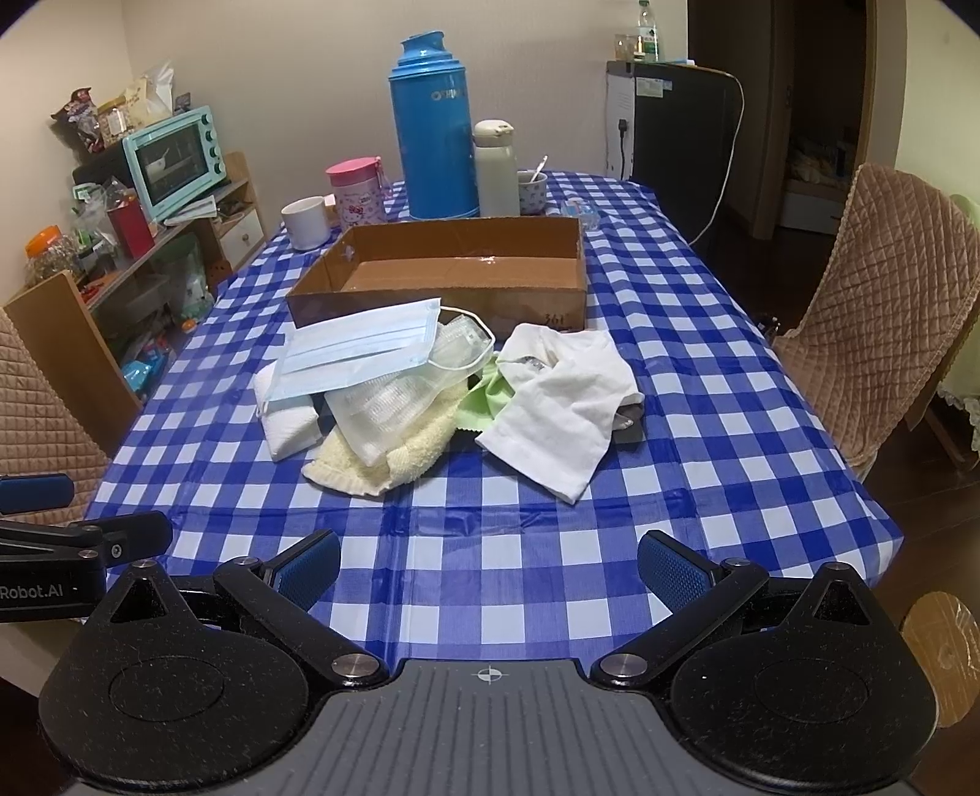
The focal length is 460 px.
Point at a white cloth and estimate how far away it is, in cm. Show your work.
Position in the image: (569, 382)
Opposite edges: (498, 360), (611, 432)
Span in the image = √((611 - 498)² + (432 - 360)²) = 134 px
Real span ≈ 11.2 cm
Depth = focal length × real span / span in the image = 460 × 11.2 / 134 = 38.4 cm
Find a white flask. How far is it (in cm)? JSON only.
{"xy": [495, 156], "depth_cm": 62.2}
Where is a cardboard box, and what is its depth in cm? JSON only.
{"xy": [512, 272], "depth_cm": 59.4}
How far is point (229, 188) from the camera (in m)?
1.189
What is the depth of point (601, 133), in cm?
120.3
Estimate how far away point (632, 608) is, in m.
0.274
